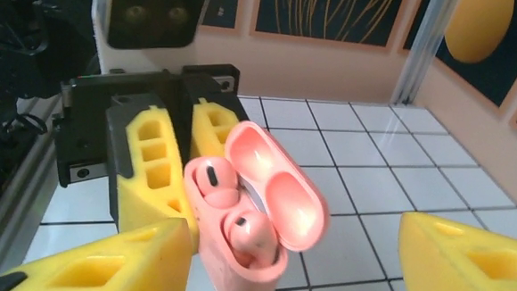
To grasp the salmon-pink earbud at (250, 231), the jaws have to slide left.
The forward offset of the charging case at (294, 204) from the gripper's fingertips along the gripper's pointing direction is one inch.
